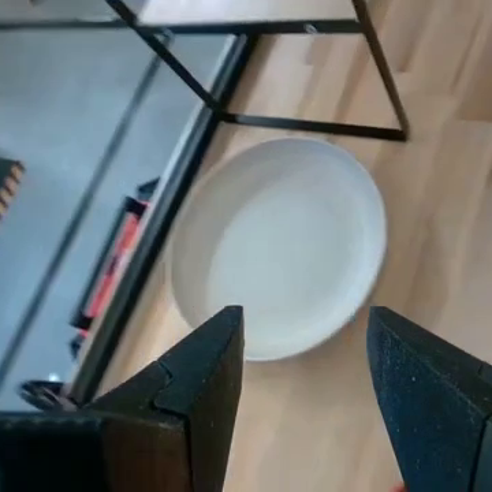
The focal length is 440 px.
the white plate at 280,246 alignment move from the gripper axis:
0.002 metres to the left, then 0.078 metres down
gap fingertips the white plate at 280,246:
0.289 metres
